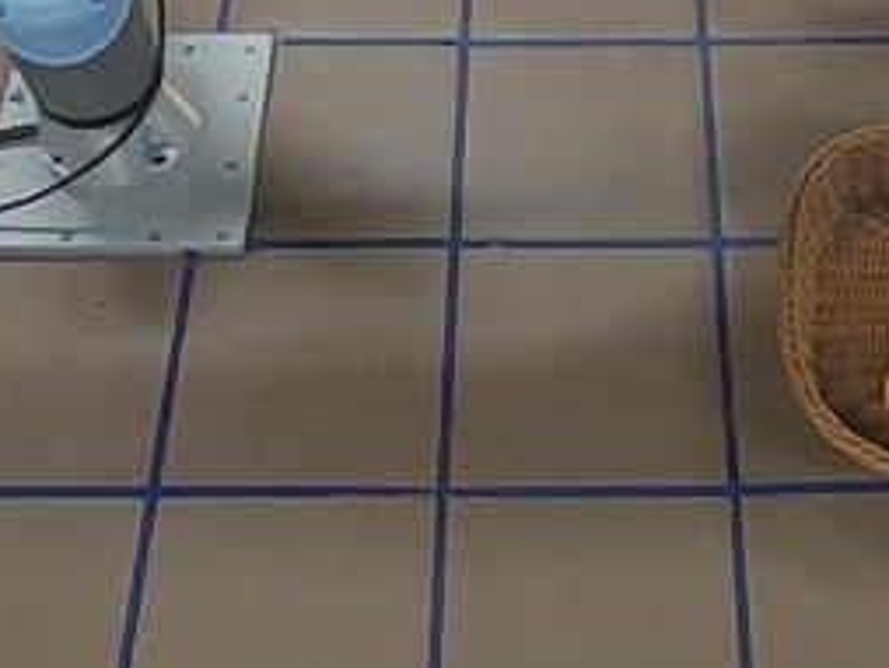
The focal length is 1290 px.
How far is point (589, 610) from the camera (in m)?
1.012
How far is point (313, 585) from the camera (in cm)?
102.5
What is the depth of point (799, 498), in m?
1.056
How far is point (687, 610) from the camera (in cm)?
101.1
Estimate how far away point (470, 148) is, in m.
1.232
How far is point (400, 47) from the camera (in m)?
1.299
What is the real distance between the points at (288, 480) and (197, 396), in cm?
11.7
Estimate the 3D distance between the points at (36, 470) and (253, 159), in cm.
34.5
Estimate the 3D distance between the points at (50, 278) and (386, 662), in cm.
47.2
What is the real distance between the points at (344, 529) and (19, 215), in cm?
43.6
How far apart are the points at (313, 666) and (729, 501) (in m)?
0.353
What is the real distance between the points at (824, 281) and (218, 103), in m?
0.597
